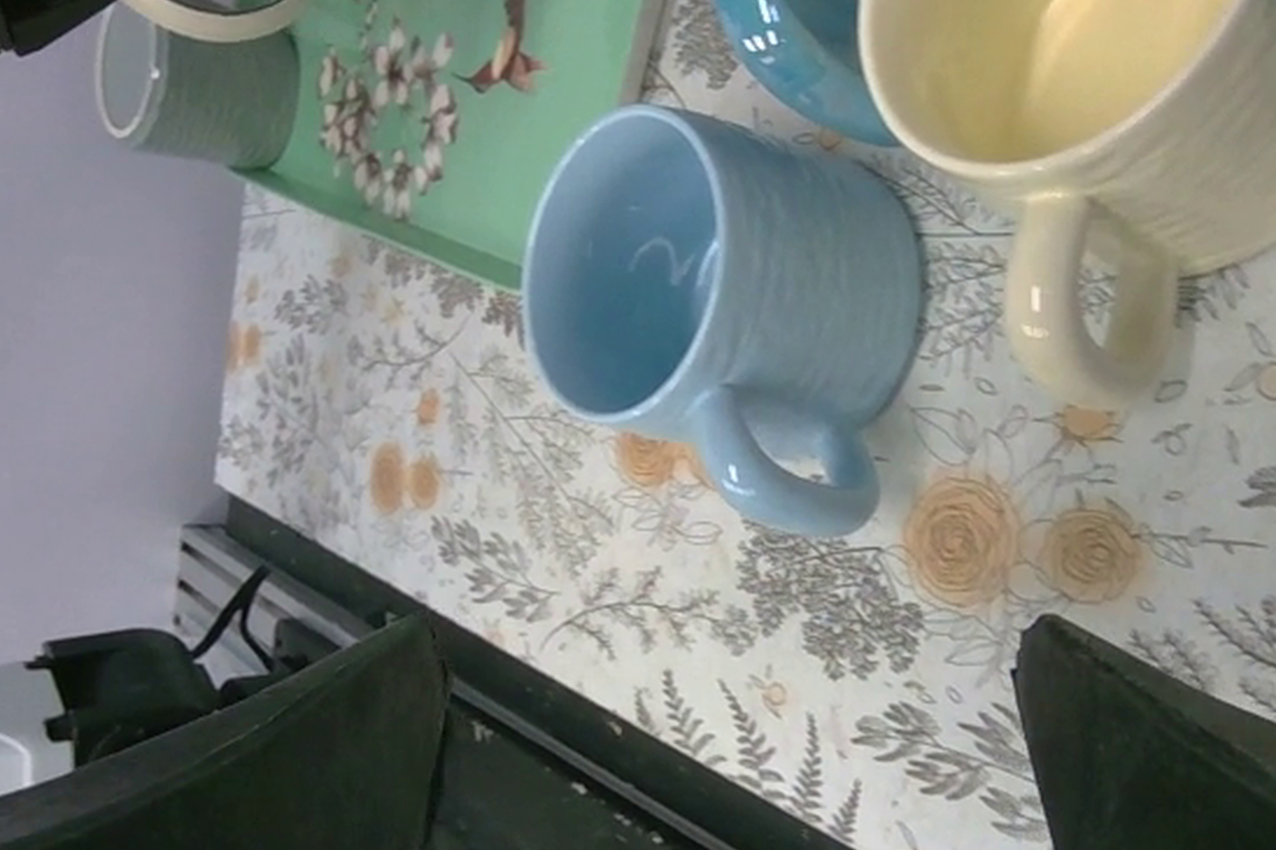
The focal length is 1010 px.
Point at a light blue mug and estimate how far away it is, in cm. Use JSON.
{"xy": [720, 248], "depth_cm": 25.8}
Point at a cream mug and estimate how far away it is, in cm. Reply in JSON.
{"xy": [1097, 73], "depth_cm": 27.4}
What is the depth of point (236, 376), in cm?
71.2
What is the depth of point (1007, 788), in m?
0.294
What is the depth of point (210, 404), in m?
0.773
